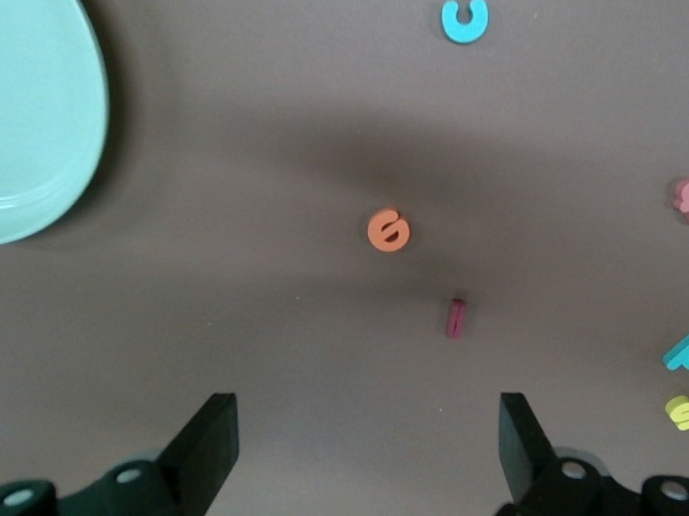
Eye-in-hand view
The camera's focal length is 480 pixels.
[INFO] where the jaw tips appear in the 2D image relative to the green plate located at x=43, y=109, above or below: Below.
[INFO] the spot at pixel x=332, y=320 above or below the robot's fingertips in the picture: Above.
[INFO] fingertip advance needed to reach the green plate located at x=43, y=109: 4.4 inches.
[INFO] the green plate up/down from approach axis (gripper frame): Up 4.6 inches.
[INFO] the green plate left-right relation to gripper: Left.
